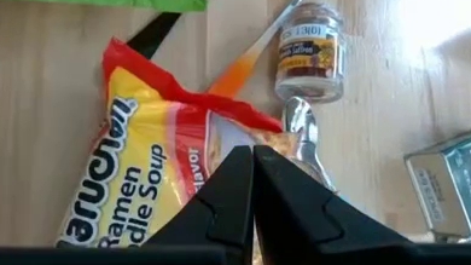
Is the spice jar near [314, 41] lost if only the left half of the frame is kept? yes
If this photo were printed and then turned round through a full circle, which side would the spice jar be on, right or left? right
